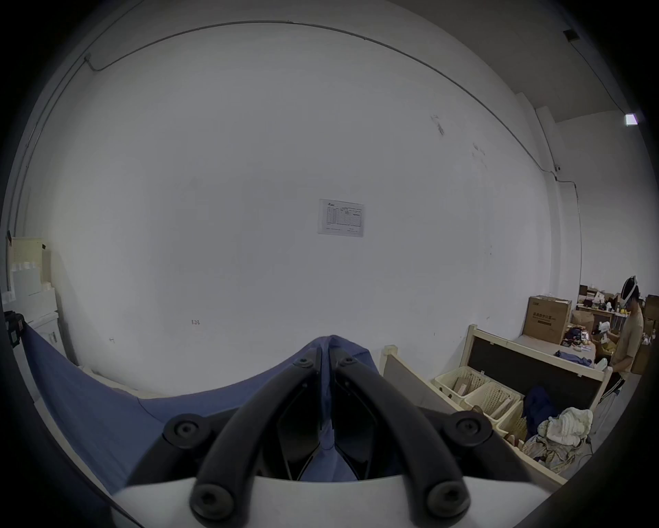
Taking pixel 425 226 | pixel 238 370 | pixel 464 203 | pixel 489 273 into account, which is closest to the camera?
pixel 238 370

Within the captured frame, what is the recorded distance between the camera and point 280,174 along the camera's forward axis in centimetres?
79.9

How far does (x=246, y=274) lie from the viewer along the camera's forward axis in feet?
2.585

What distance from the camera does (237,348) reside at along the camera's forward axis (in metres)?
0.785

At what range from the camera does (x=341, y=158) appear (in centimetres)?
86.7

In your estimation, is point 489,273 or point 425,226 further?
point 489,273

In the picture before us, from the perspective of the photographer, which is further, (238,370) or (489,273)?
(489,273)

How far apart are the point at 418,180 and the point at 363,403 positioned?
3.897ft

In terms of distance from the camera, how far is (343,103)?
2.788 ft

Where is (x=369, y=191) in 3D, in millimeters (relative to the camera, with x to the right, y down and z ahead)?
(197, -362, 915)

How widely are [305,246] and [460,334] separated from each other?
125.5cm

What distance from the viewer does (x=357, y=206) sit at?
2.961 feet

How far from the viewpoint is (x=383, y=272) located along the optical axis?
0.954 meters

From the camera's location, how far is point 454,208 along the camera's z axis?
108.1cm

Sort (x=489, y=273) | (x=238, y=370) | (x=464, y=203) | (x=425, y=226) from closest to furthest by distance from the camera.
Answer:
(x=238, y=370)
(x=425, y=226)
(x=464, y=203)
(x=489, y=273)

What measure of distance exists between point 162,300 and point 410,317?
1.289m

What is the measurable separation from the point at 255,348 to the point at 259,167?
0.823 metres

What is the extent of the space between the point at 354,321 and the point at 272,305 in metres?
0.399

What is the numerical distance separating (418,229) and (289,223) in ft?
2.282

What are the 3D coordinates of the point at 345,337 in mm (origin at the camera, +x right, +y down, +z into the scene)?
(79, 356, 919)

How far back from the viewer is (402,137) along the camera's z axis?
95.8 cm

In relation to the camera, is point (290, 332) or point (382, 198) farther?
point (382, 198)

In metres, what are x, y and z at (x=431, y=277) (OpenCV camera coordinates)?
(0.597, 0.074, 1.046)
